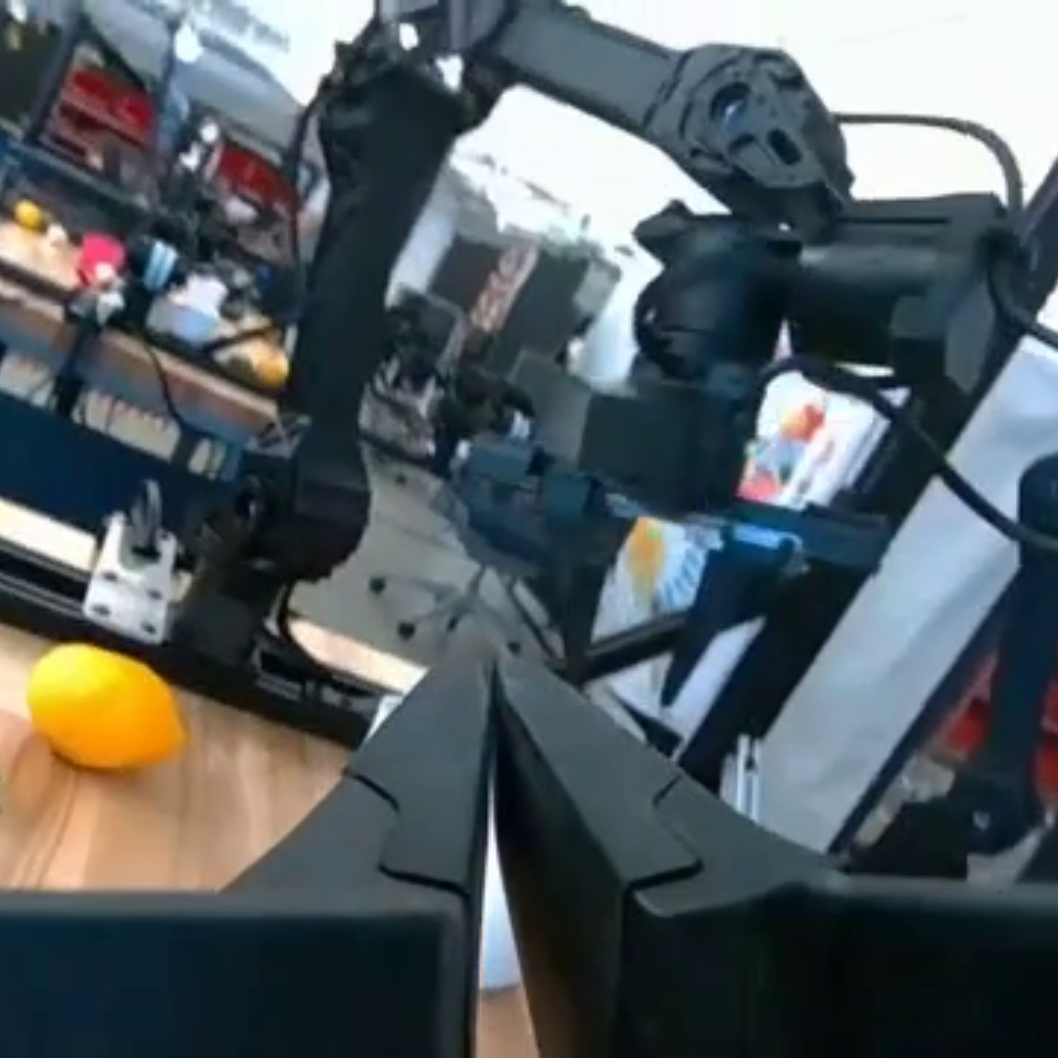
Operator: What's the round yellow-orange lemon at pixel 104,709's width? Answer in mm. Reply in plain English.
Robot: Width-wise, the round yellow-orange lemon at pixel 104,709 comes in at 69 mm.
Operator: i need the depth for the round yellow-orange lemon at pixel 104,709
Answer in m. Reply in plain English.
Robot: The distance between the lens and the round yellow-orange lemon at pixel 104,709 is 0.457 m.
